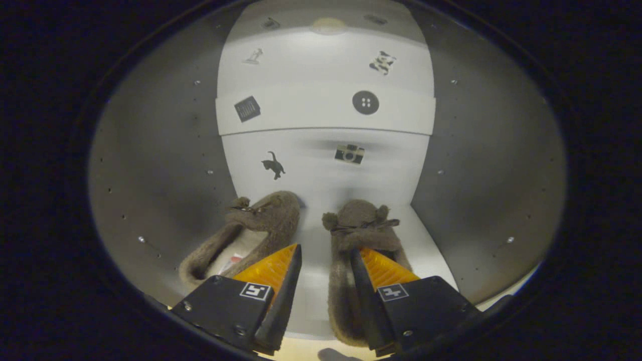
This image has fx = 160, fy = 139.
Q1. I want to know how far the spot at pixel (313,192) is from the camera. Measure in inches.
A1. 11.4 in

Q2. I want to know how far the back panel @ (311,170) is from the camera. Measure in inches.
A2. 10.4 in

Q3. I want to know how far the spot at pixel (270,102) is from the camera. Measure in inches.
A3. 7.9 in

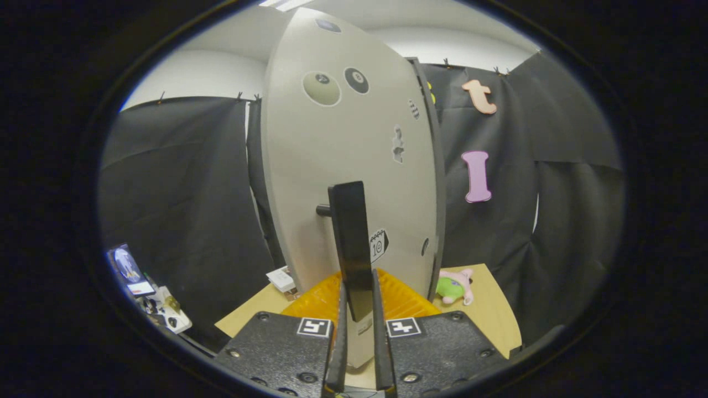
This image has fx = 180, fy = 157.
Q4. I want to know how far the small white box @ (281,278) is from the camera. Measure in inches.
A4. 28.1 in

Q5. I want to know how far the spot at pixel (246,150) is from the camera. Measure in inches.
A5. 38.6 in

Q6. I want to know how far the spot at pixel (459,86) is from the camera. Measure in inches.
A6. 26.4 in

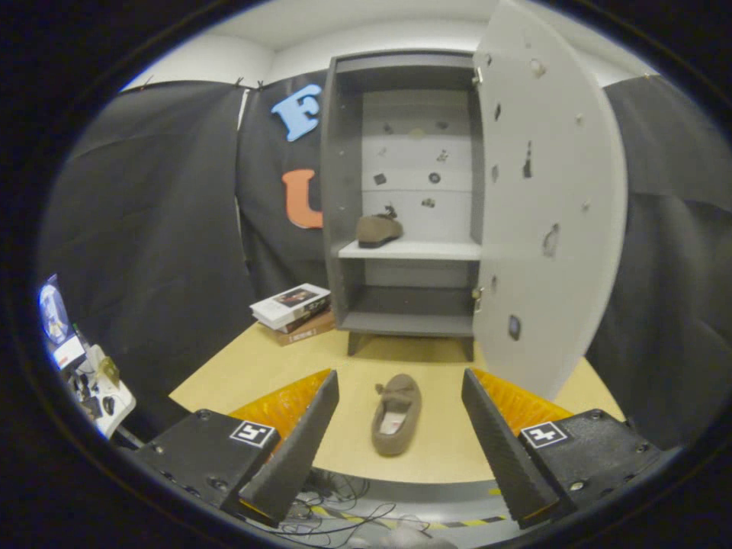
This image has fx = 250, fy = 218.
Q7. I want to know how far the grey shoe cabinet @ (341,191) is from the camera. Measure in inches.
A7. 23.9 in

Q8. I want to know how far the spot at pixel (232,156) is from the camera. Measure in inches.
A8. 37.7 in

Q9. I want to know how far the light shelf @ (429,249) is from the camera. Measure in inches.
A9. 22.6 in

